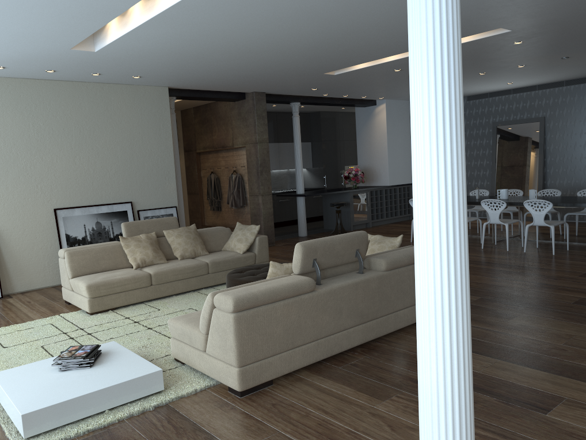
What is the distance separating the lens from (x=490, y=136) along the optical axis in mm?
12190

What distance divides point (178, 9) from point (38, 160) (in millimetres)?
3935

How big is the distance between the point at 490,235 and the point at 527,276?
351 cm

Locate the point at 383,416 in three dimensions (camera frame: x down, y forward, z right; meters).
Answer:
(1.19, 3.10, 0.55)

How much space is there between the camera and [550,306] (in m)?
5.08

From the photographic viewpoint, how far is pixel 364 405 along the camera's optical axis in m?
3.25

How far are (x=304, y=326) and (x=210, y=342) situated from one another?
0.69m

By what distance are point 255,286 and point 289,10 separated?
270 cm

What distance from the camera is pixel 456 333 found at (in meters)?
1.63

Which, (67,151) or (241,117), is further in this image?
(241,117)

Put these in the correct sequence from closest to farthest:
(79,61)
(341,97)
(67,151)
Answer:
1. (79,61)
2. (67,151)
3. (341,97)

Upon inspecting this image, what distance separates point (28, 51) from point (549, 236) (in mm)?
8684

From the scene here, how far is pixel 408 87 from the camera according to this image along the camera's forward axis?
411 inches

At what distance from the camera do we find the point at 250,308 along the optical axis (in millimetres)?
3497

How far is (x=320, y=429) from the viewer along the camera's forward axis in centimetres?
299

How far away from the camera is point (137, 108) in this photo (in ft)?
27.0

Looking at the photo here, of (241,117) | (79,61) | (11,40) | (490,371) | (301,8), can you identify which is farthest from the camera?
(241,117)

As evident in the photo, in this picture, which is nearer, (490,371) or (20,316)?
(490,371)

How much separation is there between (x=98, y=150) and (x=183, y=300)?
10.3 feet

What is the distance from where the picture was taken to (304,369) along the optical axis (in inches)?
153

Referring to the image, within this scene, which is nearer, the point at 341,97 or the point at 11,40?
the point at 11,40

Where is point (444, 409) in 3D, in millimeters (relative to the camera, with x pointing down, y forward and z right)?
(615, 1655, 491)

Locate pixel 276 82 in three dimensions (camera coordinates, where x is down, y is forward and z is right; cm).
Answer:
(-237, 876, -29)
